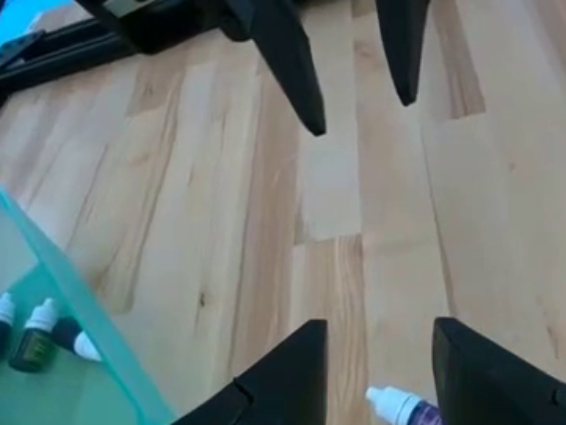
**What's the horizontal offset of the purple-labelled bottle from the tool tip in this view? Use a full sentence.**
To line the gripper up with the purple-labelled bottle, it needs to move 0.8 inches to the right.

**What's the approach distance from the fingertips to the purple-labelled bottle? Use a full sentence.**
Ignoring sideways offset, the purple-labelled bottle is ahead of the fingertips along the gripper's pointing direction by 3.5 inches.

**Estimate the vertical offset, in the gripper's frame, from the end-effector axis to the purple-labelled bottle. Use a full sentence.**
In the tool frame, the purple-labelled bottle's up/down displacement from the approach line is 3.3 inches down.

